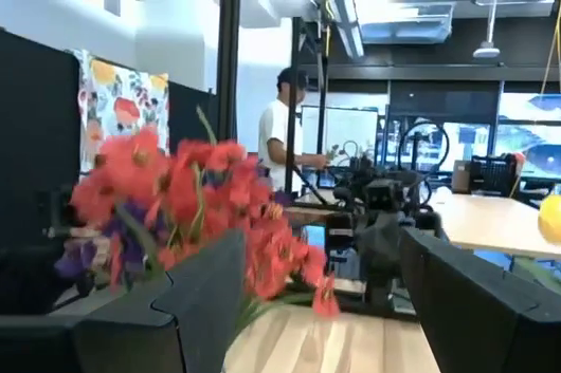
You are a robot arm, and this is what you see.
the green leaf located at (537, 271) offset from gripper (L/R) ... right by 25.8 cm
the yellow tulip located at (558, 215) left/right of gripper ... right
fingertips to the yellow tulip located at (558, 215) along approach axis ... 19.8 cm
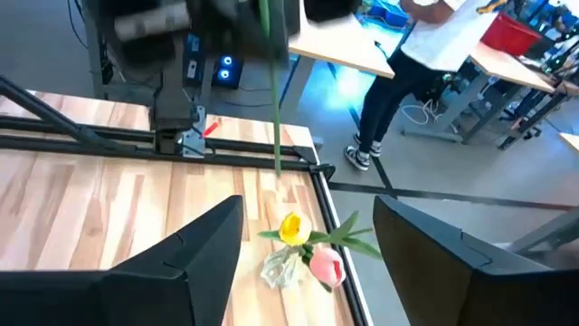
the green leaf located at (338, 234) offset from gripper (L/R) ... right by 6.0 cm
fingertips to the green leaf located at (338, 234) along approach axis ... 25.2 cm
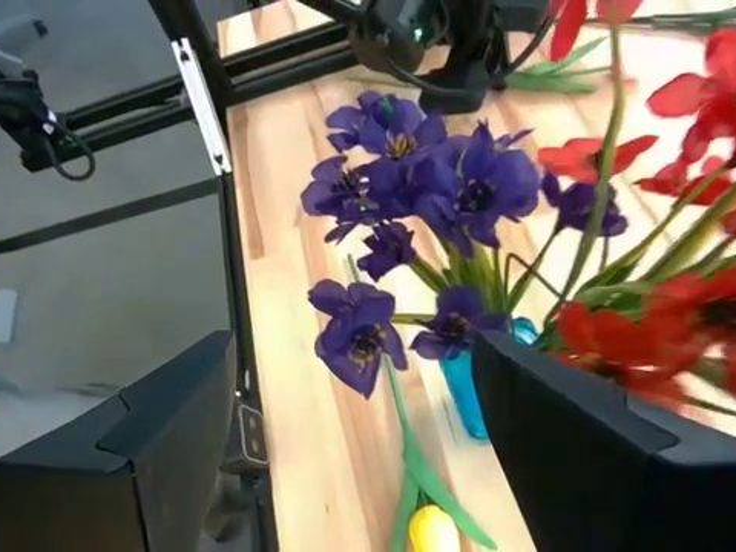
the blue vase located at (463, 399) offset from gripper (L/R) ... right by 8.4 cm
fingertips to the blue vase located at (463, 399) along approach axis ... 18.0 cm
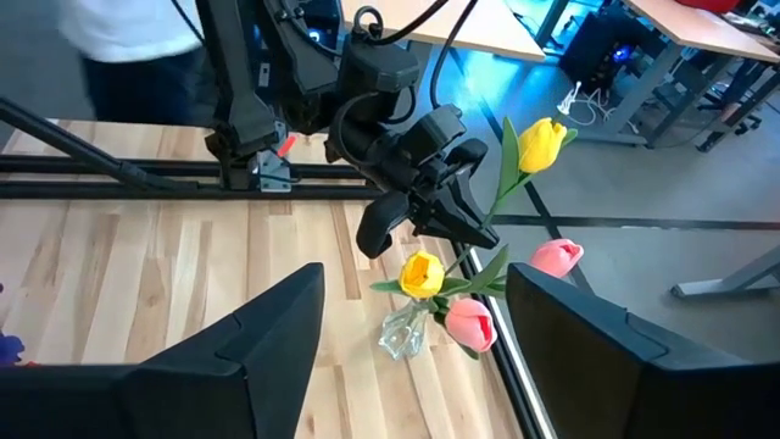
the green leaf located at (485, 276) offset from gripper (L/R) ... right by 8.8 cm
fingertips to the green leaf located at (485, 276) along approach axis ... 25.8 cm
